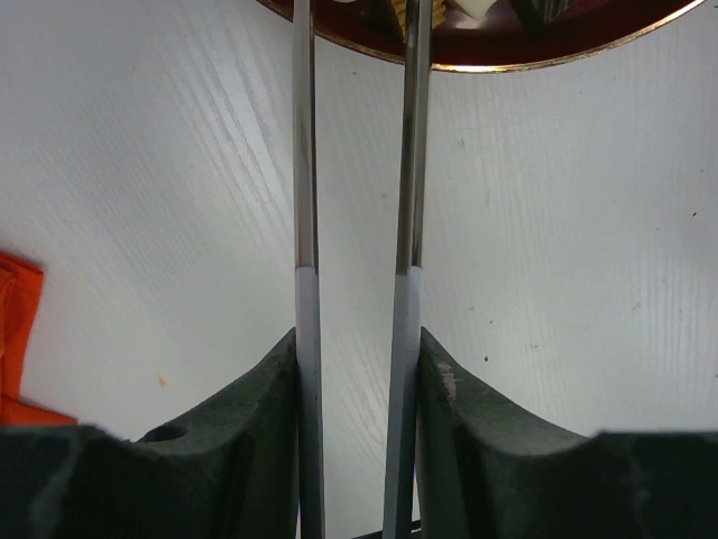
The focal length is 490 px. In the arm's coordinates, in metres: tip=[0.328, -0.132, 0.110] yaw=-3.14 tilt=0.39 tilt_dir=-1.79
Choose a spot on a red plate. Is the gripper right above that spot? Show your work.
Red plate: pixel (481, 45)
Where the gripper would land: (342, 210)
Error right in the picture ~ 0.055 m
Error up in the picture ~ 0.074 m
Picture right, in the arm's axes = (cos(yaw), sin(yaw)) = (cos(-3.14), sin(-3.14)) = (-1.000, -0.002)
Picture up, in the arm's axes = (-sin(yaw), cos(yaw)) = (0.002, -1.000)
Move = error right * picture right + error up * picture up = 0.055 * (-1.000, -0.002) + 0.074 * (0.002, -1.000) = (-0.055, -0.074) m
Target = tip + move = (0.328, -0.132) + (-0.055, -0.074) = (0.273, -0.206) m
Length of the move = sqrt((-0.055)**2 + (-0.074)**2) = 0.092 m
Lined up (within 0.02 m)? 0.092 >= 0.02, so no
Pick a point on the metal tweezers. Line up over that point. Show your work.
Metal tweezers: pixel (405, 339)
Where the gripper would land: (342, 210)
Error right in the picture ~ 0.008 m
Error up in the picture ~ 0.021 m, ignoring height (the point only appears below the landing spot because of the viewpoint)
Picture right, in the arm's axes = (cos(yaw), sin(yaw)) = (cos(-3.14), sin(-3.14)) = (-1.000, -0.002)
Picture up, in the arm's axes = (-sin(yaw), cos(yaw)) = (0.002, -1.000)
Move = error right * picture right + error up * picture up = 0.008 * (-1.000, -0.002) + 0.021 * (0.002, -1.000) = (-0.008, -0.021) m
Target = tip + move = (0.328, -0.132) + (-0.008, -0.021) = (0.320, -0.153) m
Length of the move = sqrt((-0.008)**2 + (-0.021)**2) = 0.022 m
Lined up already (within 0.02 m)? 0.022 >= 0.02, so no
